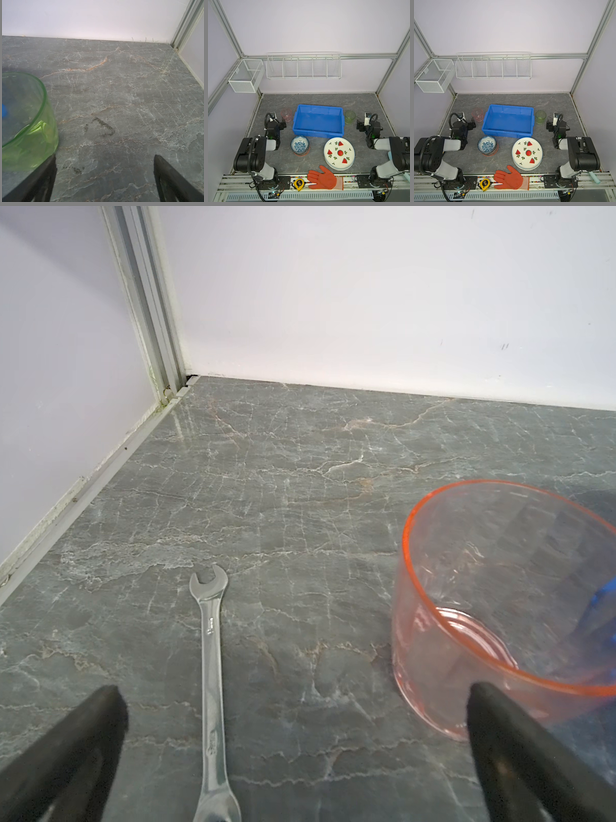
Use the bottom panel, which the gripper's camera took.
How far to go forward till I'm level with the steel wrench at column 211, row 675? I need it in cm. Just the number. 7.0
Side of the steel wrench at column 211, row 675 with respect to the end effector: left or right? left
